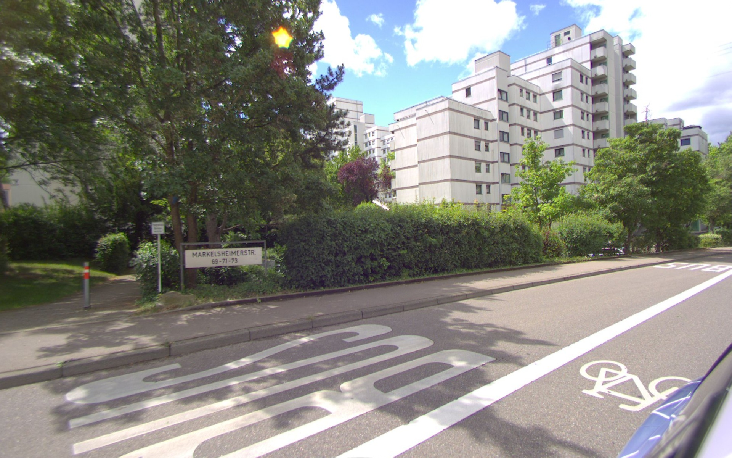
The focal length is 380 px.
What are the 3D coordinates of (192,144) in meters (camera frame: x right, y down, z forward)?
(-3.81, -1.74, 8.56)

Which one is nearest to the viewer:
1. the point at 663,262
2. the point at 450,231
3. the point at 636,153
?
the point at 450,231

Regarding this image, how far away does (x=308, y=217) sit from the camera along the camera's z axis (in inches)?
340

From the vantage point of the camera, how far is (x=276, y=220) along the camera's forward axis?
1136 centimetres

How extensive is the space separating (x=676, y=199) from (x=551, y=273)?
14789mm

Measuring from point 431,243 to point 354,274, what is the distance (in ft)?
9.32

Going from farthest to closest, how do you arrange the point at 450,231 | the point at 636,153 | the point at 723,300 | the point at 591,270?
the point at 636,153 → the point at 591,270 → the point at 450,231 → the point at 723,300

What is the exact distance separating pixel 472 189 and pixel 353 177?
20053 mm

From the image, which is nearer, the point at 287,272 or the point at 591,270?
the point at 287,272

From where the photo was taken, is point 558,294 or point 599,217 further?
point 599,217

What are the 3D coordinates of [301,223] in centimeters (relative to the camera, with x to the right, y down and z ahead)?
(-129, -3, 820)

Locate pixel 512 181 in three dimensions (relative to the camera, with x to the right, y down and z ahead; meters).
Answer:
(21.76, -6.01, 54.32)

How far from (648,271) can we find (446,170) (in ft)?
108

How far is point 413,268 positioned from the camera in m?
10.6

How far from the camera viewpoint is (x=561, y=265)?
1469cm

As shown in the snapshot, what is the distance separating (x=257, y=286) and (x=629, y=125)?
77.3 feet

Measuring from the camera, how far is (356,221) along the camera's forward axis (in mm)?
9006

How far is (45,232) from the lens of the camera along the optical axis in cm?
2101

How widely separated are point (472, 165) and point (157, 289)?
45.0 meters

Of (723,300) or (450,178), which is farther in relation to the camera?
(450,178)

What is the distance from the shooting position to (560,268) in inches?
540

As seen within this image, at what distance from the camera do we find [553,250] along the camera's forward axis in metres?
16.8

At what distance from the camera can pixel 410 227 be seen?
10.4 meters
